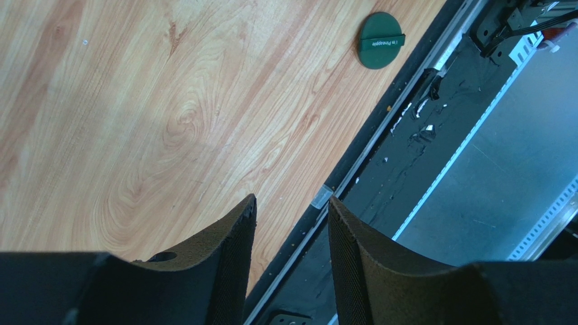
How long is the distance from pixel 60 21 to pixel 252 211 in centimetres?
19.5

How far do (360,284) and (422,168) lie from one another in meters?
0.349

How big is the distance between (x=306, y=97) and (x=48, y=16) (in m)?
0.203

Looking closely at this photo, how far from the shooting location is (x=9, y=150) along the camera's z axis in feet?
0.706

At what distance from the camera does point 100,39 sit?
209mm

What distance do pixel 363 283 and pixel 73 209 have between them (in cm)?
27.2

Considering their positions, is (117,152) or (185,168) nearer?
(117,152)

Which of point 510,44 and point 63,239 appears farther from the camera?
point 510,44

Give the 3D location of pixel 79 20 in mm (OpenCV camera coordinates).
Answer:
(-148, -100, 200)

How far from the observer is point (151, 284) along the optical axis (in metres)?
0.043

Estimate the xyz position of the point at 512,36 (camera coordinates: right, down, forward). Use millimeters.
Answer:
(258, -152, 341)

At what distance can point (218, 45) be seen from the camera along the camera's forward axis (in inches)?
9.44

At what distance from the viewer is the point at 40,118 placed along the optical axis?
0.704 ft

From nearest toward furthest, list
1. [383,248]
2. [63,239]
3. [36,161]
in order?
[383,248]
[36,161]
[63,239]

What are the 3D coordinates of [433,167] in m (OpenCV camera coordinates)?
(0.188, 0.003, 0.391)

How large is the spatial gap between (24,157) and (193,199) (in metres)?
0.132

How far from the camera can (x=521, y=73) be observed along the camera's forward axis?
383 mm

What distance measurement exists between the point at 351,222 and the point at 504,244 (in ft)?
1.997

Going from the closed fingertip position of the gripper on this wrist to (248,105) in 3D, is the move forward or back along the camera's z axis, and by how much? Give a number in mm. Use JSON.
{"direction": "forward", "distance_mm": 120}

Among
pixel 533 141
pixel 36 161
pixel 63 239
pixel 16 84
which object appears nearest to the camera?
pixel 16 84

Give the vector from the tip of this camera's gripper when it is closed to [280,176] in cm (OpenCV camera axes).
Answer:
(-1.3, -0.7, 16.4)

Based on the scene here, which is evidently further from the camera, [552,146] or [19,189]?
[552,146]

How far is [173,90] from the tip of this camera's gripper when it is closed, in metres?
0.156

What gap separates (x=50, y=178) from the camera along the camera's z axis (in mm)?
232

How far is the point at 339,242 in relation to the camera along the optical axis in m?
0.106

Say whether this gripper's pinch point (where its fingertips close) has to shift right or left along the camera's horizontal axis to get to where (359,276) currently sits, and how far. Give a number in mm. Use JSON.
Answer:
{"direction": "right", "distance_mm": 17}

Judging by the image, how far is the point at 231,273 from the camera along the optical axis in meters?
0.083
